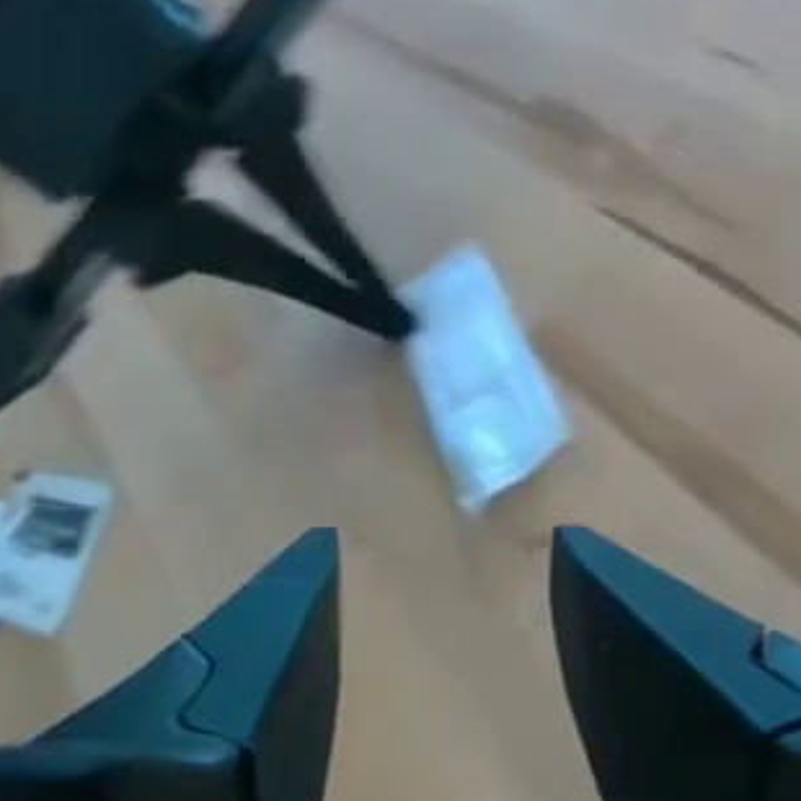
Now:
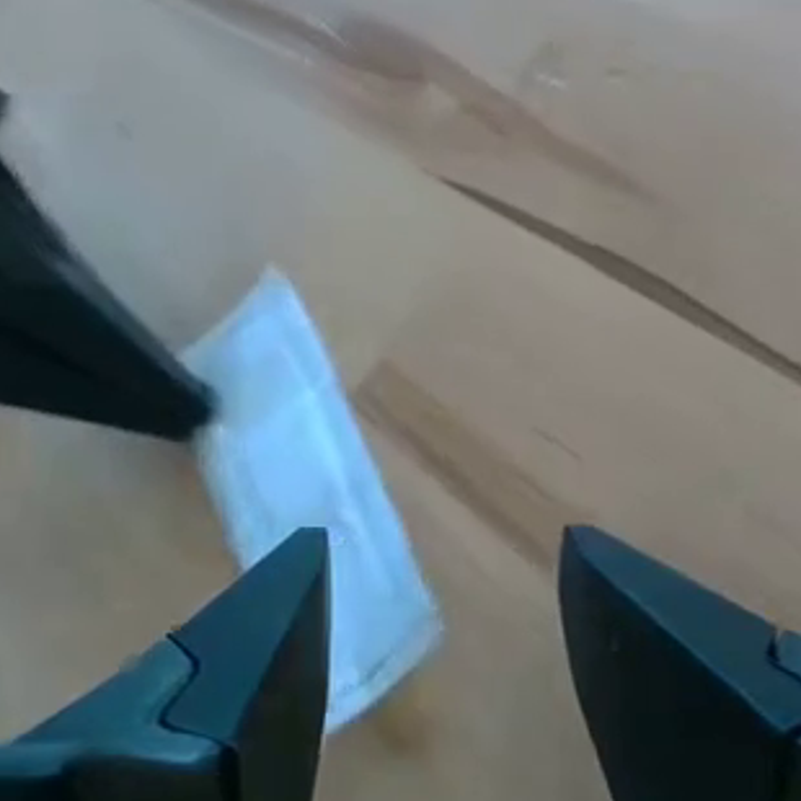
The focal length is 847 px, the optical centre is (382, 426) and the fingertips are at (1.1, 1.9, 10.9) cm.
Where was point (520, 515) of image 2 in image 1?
[639, 425]
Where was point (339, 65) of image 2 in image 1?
[530, 125]
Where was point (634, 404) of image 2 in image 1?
[721, 360]
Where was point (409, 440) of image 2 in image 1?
[567, 369]
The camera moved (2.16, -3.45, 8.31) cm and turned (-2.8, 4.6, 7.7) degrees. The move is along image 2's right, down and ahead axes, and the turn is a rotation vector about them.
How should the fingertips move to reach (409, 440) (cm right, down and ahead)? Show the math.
In image 1: (567, 369)
Lens distortion: small
Without the rotation = (567, 369) rotated by (2.8, -4.6, -7.7) degrees = (486, 309)
Shift in y = 309 - 440 = -131 px
Pixels from centre = 309 - 426 = -117 px
Depth = (focal length · move down - pixels from centre · move ahead) / shift = (847 · (-3.45) - (-117) · 8.31) / (-131) = (-2922.15 - (-972.27)) / (-131) = -1949.88 / (-131) = 14.9 cm
Right of the camera = (x - centre x) · depth / focal length = (409 - 382) · 14.9 / 847 = 0.5 cm
Down from the camera = (y - centre y) · depth / focal length = (440 - 426) · 14.9 / 847 = 0.2 cm
From the fingertips = (right, down, depth) - fingertips = (0.5, 0.2, 14.9) - (1.1, 1.9, 10.9) = (-0.6, -1.7, 4.0) cm
If I closed now, would that point be between the fingertips? no
